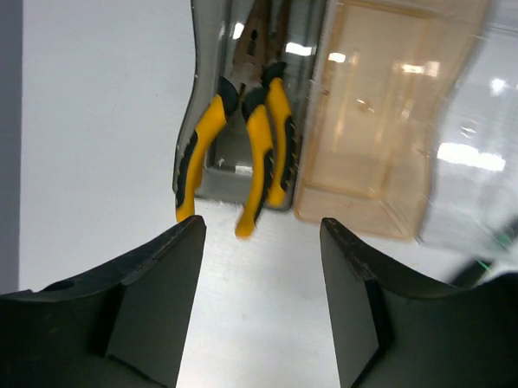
In standard image coordinates, is the x value of the amber bin near (390,102) less than half the image width? no
If the camera pans left, will the amber bin near (390,102) drift toward the middle of the frame? no
